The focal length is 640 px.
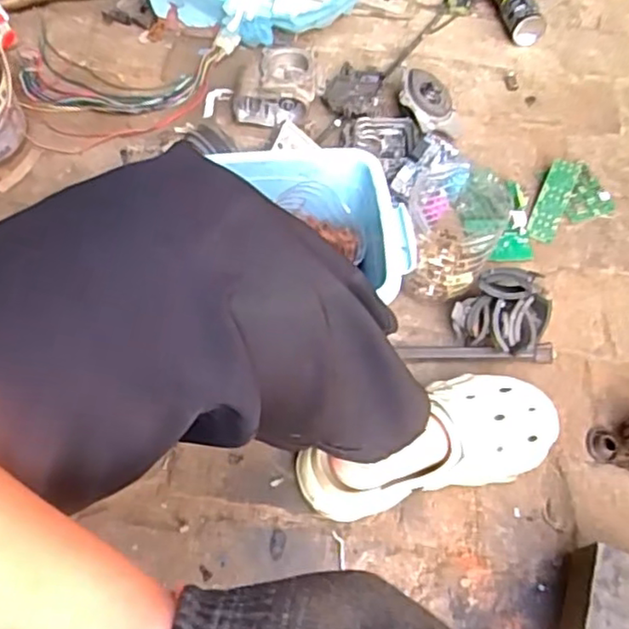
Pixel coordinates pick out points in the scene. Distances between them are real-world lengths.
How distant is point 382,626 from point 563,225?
2.277 ft

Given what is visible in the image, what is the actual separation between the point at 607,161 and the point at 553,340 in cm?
28.2

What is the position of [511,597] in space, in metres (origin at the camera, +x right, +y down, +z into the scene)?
(0.187, 0.270, 0.653)

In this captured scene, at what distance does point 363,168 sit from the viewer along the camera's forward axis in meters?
0.697

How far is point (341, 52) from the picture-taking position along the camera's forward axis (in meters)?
0.988

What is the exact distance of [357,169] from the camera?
0.704m

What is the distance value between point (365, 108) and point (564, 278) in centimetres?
35.0

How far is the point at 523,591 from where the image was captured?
0.656 m

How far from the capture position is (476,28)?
100.0 centimetres

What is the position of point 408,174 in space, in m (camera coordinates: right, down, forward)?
(0.124, -0.186, 0.841)

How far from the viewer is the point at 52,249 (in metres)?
0.273

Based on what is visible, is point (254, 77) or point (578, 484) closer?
point (578, 484)

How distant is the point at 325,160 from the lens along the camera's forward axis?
0.719 m

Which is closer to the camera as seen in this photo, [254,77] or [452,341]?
[452,341]

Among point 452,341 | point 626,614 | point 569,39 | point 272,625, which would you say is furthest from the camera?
point 569,39

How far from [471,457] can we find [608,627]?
171 mm

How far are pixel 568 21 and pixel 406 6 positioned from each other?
9.84 inches

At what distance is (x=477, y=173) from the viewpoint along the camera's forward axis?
86.1 cm

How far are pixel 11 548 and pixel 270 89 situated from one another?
0.751m

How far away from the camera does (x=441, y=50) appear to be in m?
0.974

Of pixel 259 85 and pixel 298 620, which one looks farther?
pixel 259 85

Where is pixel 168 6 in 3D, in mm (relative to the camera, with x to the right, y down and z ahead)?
(-232, -489, 970)

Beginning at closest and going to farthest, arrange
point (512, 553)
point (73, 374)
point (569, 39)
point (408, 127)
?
point (73, 374) → point (512, 553) → point (408, 127) → point (569, 39)
